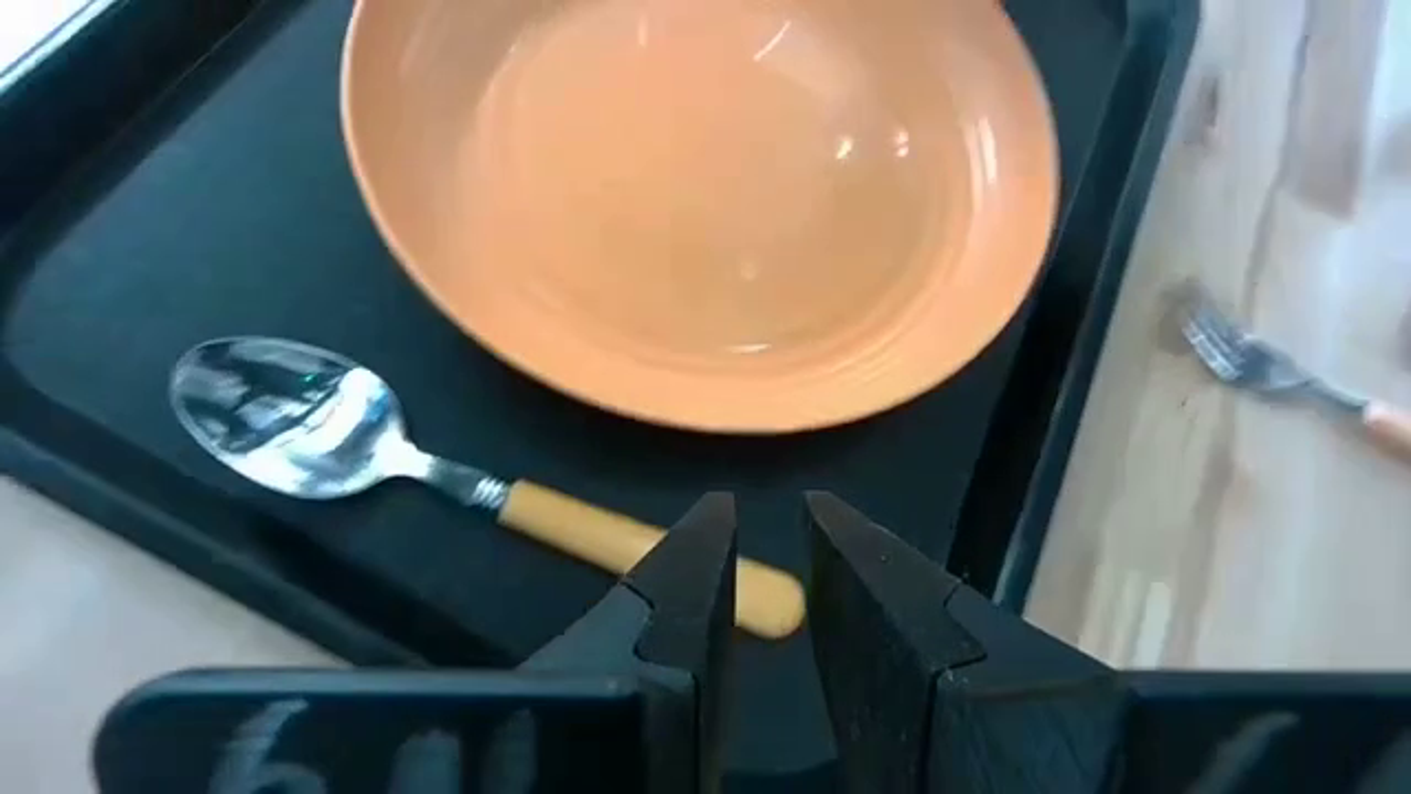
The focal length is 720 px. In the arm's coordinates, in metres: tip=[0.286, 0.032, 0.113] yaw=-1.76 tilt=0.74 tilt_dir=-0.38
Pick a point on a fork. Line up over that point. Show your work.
Fork: at (1242, 360)
Spot straight below the gripper: (677, 609)
Offset right in the picture: about 0.236 m
Offset up in the picture: about 0.101 m
Picture right, in the arm's axes = (cos(yaw), sin(yaw)) = (cos(-1.76), sin(-1.76)) = (-0.188, -0.982)
Picture up, in the arm's axes = (-sin(yaw), cos(yaw)) = (0.982, -0.188)
Move = offset right * picture right + offset up * picture up = 0.236 * (-0.188, -0.982) + 0.101 * (0.982, -0.188) = (0.055, -0.251) m
Target = tip + move = (0.286, 0.032) + (0.055, -0.251) = (0.341, -0.219) m
Length of the move = sqrt(0.055^2 + (-0.251)^2) = 0.257 m
Lined up already (within 0.02 m)? 0.257 >= 0.02, so no
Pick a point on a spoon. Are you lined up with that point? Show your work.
Spoon: at (292, 411)
Spot straight below the gripper: (677, 609)
Offset right in the picture: about -0.117 m
Offset up in the picture: about 0.052 m
Picture right, in the arm's axes = (cos(yaw), sin(yaw)) = (cos(-1.76), sin(-1.76)) = (-0.188, -0.982)
Picture up, in the arm's axes = (-sin(yaw), cos(yaw)) = (0.982, -0.188)
Move = offset right * picture right + offset up * picture up = -0.117 * (-0.188, -0.982) + 0.052 * (0.982, -0.188) = (0.073, 0.105) m
Target = tip + move = (0.286, 0.032) + (0.073, 0.105) = (0.359, 0.137) m
Length of the move = sqrt(0.073^2 + 0.105^2) = 0.128 m
Lined up (within 0.02 m)? 0.128 >= 0.02, so no
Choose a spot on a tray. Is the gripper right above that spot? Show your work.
Tray: at (188, 230)
Spot straight below the gripper: (677, 609)
Offset right in the picture: about -0.166 m
Offset up in the picture: about 0.117 m
Picture right, in the arm's axes = (cos(yaw), sin(yaw)) = (cos(-1.76), sin(-1.76)) = (-0.188, -0.982)
Picture up, in the arm's axes = (-sin(yaw), cos(yaw)) = (0.982, -0.188)
Move = offset right * picture right + offset up * picture up = -0.166 * (-0.188, -0.982) + 0.117 * (0.982, -0.188) = (0.146, 0.141) m
Target = tip + move = (0.286, 0.032) + (0.146, 0.141) = (0.432, 0.173) m
Length of the move = sqrt(0.146^2 + 0.141^2) = 0.203 m
Lined up (within 0.02 m)? 0.203 >= 0.02, so no
